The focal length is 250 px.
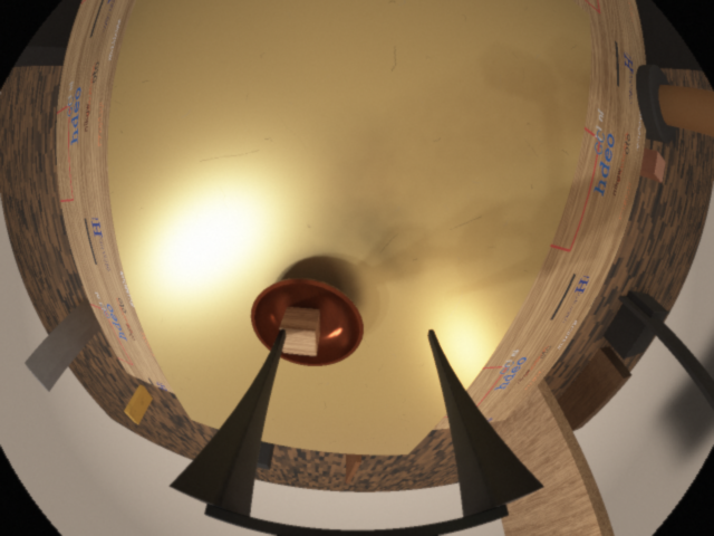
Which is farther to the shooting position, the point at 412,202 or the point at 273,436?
the point at 273,436

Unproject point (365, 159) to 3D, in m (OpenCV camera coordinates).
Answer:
(0.005, -0.064, 0.137)

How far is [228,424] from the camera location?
8.5cm

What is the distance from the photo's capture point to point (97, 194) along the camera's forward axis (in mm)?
134

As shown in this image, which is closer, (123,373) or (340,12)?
(340,12)

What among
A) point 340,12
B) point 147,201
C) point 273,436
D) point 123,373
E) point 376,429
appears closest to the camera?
point 340,12

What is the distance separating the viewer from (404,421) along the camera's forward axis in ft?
0.90

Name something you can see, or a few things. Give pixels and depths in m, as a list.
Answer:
- cube (301,331): 0.159 m
- bowl (333,318): 0.186 m

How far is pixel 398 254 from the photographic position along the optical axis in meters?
0.17

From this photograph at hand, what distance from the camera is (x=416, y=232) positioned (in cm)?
15.9

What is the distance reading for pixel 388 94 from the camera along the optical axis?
0.388ft

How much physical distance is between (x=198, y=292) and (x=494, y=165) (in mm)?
247

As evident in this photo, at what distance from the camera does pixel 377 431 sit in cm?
28.9

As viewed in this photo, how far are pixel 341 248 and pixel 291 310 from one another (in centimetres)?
6.0

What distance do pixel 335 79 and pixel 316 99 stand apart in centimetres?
1.7

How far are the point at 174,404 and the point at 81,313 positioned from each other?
1217 millimetres

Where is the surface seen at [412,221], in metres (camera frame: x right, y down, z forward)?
(0.036, -0.030, 0.155)

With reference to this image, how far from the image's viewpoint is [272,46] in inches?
3.96
